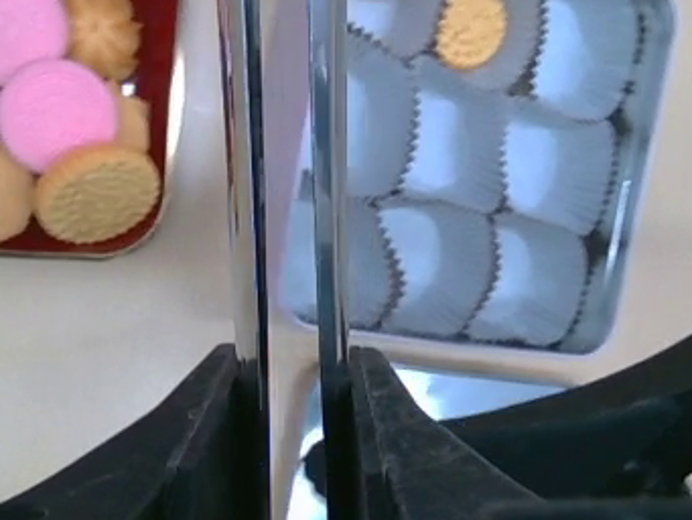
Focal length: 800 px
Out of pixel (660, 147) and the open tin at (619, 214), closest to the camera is the open tin at (619, 214).
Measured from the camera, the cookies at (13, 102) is 28.9 centimetres away.
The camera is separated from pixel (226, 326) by 36.4 centimetres.
